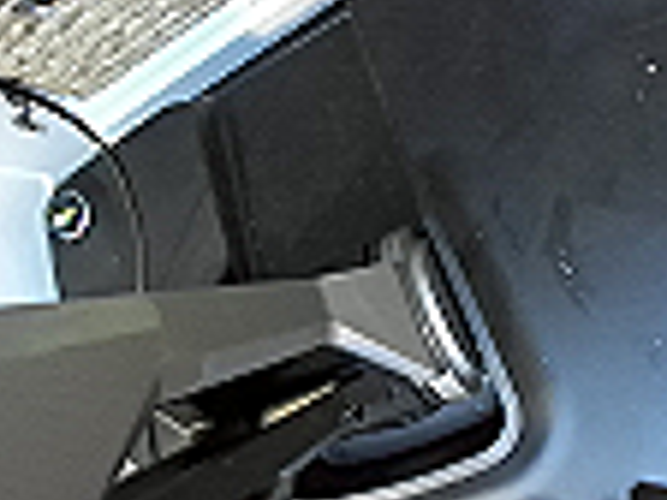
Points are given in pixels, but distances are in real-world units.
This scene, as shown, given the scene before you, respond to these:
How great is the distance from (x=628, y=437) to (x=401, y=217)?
0.237 meters

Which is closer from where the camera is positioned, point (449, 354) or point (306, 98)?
point (449, 354)

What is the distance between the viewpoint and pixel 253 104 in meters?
0.563

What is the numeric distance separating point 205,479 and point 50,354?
0.063 m

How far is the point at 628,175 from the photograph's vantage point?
13.84 inches

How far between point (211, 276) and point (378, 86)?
239 mm

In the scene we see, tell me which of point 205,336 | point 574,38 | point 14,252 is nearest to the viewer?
point 205,336

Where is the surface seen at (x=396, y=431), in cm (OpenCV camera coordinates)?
(5.2, 15.0, 42.5)

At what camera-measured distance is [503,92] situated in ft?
1.311

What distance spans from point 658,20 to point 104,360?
0.412 metres

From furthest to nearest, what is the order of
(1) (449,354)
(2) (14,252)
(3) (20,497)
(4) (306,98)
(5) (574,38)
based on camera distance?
(2) (14,252) > (4) (306,98) > (5) (574,38) > (1) (449,354) > (3) (20,497)

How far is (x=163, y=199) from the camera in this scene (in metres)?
0.543

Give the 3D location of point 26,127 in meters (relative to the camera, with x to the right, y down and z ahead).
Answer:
(-0.427, -0.171, 0.762)

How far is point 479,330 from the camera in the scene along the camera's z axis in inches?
13.98

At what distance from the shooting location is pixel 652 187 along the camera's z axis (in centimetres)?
34.4

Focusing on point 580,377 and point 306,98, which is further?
point 306,98

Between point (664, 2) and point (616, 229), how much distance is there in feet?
0.548

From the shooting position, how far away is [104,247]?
570 mm

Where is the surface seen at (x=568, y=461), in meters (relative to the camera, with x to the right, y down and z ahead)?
(0.162, 0.145, 0.344)

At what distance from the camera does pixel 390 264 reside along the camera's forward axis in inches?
12.07

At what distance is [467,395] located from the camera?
336mm

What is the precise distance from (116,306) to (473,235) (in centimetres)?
30.0

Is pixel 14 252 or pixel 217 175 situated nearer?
pixel 217 175
